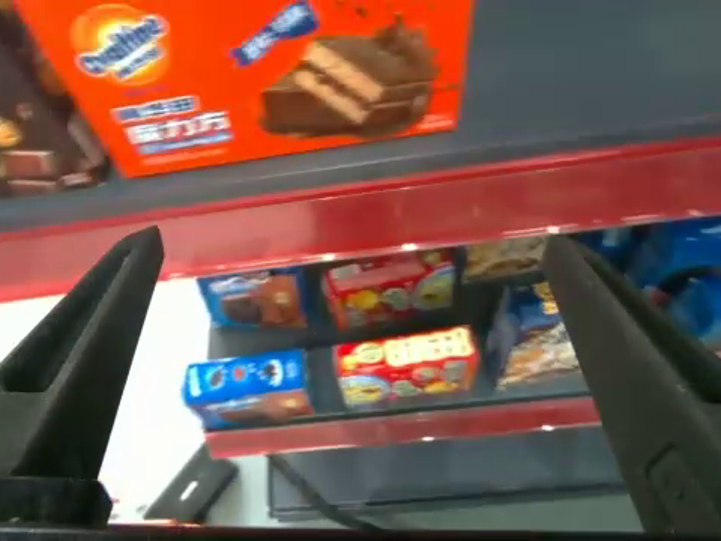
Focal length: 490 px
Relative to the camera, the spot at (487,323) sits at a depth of 63.3cm.
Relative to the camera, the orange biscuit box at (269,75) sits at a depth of 21.3cm.
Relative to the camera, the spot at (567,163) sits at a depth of 24.1cm.
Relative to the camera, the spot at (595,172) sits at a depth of 24.4cm.
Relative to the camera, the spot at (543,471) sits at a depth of 90.6cm.
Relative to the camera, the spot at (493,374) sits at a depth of 58.5cm.
